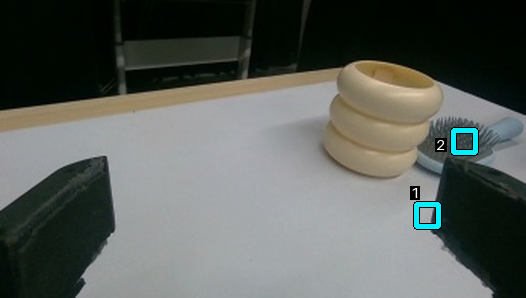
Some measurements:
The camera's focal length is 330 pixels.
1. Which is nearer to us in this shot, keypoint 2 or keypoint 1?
keypoint 1
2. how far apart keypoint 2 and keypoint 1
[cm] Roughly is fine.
13
